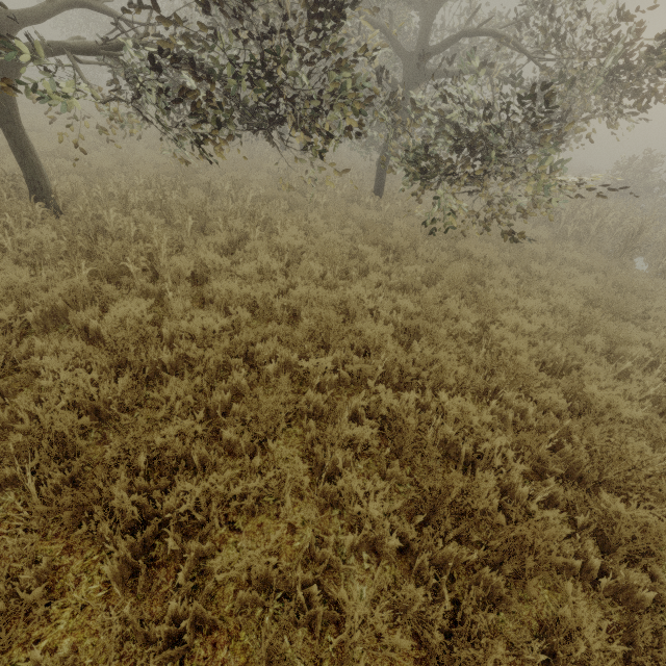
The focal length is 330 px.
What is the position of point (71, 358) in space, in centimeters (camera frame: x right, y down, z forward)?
(-298, 29, 380)

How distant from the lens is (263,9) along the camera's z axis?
23.9ft

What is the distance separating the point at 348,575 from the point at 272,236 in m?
6.30

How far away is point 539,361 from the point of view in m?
5.77

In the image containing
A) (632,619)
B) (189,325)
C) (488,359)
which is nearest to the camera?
(632,619)

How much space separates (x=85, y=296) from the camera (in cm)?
509

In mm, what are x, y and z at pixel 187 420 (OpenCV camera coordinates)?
(-1367, 828, 3137)

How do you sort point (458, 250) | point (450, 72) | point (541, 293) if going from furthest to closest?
point (450, 72) → point (458, 250) → point (541, 293)

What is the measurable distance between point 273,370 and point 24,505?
8.46 ft

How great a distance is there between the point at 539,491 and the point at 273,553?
2.74m

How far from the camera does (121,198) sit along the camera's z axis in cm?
734

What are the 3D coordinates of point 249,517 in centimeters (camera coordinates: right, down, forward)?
(-77, 169, 304)

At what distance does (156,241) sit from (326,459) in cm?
488

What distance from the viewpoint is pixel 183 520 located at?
2723 millimetres

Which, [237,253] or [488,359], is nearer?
[488,359]

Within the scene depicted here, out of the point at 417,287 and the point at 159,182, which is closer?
the point at 417,287

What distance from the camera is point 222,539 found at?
2.87 metres

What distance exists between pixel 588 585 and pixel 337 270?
5773 mm

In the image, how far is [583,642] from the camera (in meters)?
2.25

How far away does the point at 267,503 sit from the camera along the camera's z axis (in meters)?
3.18

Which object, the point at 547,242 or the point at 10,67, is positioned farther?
the point at 547,242

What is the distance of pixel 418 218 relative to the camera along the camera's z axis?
1185cm

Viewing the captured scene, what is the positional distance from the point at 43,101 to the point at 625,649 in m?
8.62
